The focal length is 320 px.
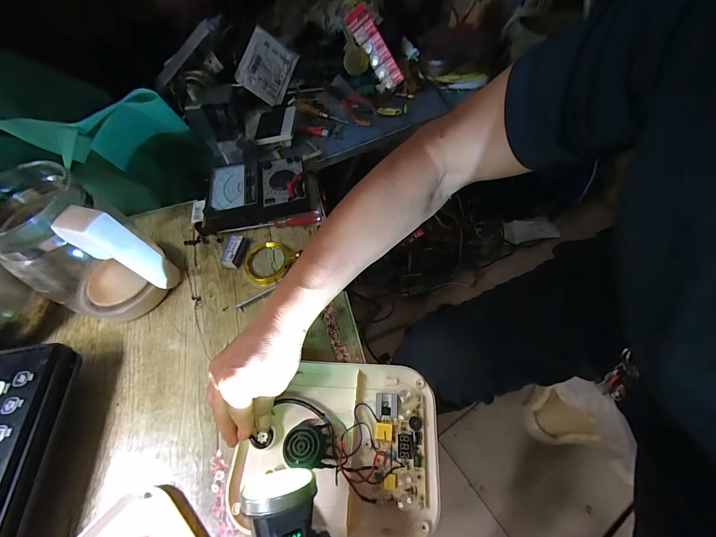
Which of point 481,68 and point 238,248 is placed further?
point 481,68

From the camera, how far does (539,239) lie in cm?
105.1

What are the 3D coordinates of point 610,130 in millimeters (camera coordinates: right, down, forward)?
(176, -96, 223)

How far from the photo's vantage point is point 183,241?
54.1 centimetres

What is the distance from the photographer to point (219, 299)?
473 millimetres

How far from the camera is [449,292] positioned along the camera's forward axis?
968 mm

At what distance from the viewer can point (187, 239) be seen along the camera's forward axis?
54.3cm

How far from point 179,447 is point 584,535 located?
0.793 meters

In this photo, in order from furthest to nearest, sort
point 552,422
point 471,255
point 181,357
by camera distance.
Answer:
point 471,255, point 552,422, point 181,357

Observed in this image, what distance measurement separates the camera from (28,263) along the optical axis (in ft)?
1.138

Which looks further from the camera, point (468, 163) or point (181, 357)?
point (181, 357)

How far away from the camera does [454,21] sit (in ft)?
2.836

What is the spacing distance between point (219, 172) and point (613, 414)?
2.471 ft

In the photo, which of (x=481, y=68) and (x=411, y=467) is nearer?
(x=411, y=467)

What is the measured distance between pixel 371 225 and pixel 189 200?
1.419ft

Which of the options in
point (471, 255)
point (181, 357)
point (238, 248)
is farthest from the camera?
point (471, 255)

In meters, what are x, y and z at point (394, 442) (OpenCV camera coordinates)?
(0.039, 0.189, 0.347)

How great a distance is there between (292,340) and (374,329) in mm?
603

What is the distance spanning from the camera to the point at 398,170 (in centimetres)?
32.0

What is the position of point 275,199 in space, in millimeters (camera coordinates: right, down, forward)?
(-133, -113, 519)

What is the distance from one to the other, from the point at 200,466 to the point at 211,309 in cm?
19.9

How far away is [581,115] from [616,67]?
0.107ft

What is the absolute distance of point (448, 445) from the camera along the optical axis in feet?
2.477
